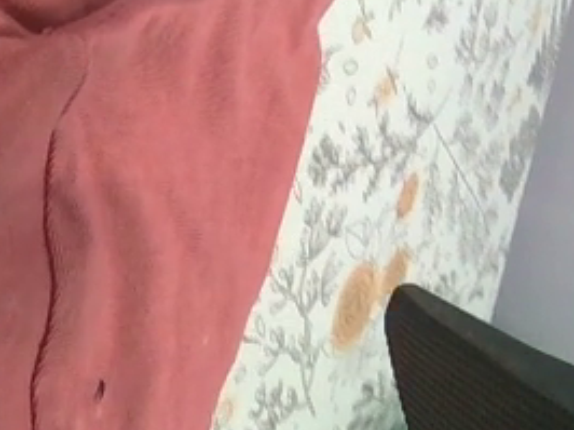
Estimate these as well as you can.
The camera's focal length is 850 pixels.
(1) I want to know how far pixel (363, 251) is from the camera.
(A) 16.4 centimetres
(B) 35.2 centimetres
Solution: B
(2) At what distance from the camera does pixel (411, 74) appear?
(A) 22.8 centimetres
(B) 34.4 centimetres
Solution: B
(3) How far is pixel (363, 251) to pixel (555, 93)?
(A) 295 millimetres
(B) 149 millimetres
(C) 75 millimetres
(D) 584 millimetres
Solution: A
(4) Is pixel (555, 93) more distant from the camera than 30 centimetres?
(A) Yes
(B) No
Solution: A
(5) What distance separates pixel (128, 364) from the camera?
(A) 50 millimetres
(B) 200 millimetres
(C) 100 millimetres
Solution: B
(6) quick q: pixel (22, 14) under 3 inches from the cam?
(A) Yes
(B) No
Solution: B
